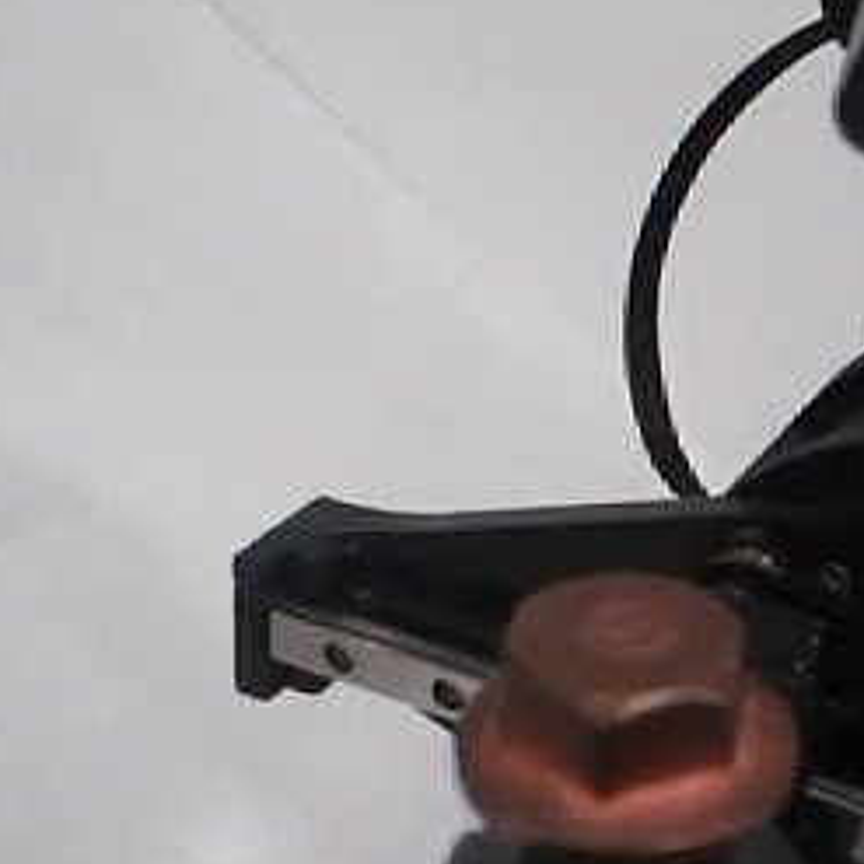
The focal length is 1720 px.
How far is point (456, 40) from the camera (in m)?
0.717
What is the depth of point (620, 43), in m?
0.699
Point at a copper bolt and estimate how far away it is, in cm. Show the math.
Position in the image: (631, 739)
Edges: (466, 715), (792, 715)
Span in the image = 792 − 466 = 326 px
Actual span ≈ 1.8 cm
Distance = focal length × actual span ÷ span in the image = 1720 × 1.8 ÷ 326 = 9.5 cm
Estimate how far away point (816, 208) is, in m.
0.703
